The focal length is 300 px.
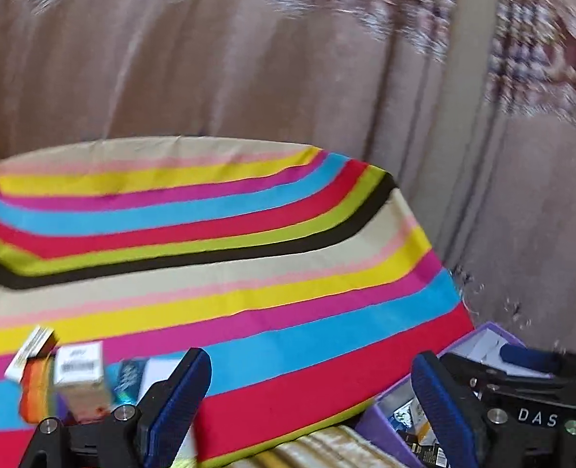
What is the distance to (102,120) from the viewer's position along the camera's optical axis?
0.521 metres

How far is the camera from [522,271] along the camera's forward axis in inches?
31.60

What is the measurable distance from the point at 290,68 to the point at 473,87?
63.5 cm

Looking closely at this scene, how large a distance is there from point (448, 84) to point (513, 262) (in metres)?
0.639

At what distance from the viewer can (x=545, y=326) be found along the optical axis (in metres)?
0.701

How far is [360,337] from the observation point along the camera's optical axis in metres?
0.350

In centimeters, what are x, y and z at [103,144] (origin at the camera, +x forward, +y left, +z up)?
(53.6, 39.2, 20.0)

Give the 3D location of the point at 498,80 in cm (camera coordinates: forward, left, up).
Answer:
(74.7, -70.0, 56.2)

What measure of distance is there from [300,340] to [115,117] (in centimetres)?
57.3

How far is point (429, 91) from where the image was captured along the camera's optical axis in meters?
0.652

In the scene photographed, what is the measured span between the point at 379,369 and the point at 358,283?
0.182 meters

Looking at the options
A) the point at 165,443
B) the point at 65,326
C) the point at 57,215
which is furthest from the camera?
the point at 57,215

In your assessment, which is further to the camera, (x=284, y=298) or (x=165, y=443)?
(x=284, y=298)

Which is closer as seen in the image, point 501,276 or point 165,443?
point 165,443

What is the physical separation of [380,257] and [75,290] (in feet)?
1.669

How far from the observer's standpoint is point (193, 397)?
8.6 centimetres

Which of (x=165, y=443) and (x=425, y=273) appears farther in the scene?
(x=425, y=273)

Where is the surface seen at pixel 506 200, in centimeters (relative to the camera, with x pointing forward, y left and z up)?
(82.8, -73.7, 13.9)

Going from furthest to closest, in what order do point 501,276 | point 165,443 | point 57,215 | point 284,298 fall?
point 501,276
point 57,215
point 284,298
point 165,443

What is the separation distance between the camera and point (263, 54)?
596 mm

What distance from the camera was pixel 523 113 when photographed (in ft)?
2.327

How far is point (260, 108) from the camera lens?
2.232ft

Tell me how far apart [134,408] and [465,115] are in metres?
1.096
